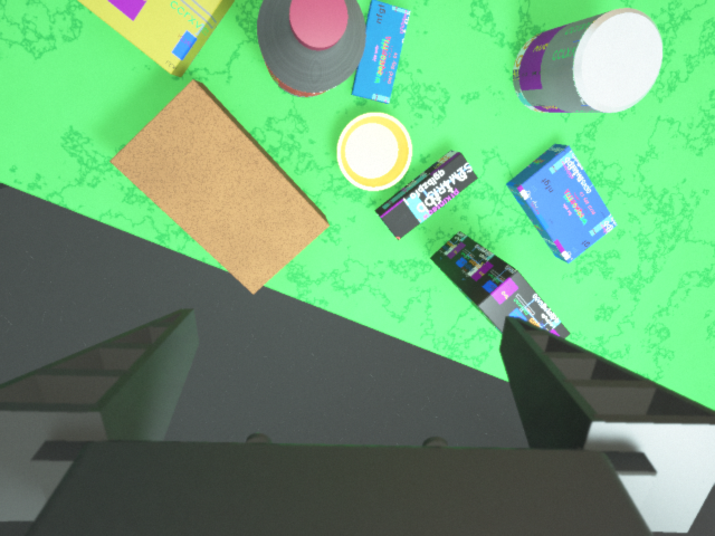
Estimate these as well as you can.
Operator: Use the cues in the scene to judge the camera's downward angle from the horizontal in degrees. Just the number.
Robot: 70
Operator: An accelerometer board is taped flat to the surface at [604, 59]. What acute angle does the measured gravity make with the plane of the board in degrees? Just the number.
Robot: 90
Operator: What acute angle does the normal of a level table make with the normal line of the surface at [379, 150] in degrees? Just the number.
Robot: 0
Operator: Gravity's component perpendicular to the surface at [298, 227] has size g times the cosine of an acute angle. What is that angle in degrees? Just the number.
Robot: 0
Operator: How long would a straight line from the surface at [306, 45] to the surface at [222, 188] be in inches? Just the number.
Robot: 7
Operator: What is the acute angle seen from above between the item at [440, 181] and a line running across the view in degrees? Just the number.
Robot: 37
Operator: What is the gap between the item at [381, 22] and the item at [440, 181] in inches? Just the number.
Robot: 3
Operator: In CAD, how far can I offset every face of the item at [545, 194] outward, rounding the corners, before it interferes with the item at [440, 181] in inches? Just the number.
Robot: 2
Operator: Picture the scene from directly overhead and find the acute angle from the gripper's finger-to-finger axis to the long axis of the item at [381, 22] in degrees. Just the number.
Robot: 79
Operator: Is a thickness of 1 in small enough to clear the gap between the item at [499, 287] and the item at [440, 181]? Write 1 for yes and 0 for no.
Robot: 1
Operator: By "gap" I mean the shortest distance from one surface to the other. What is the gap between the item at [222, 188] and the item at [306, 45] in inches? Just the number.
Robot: 2
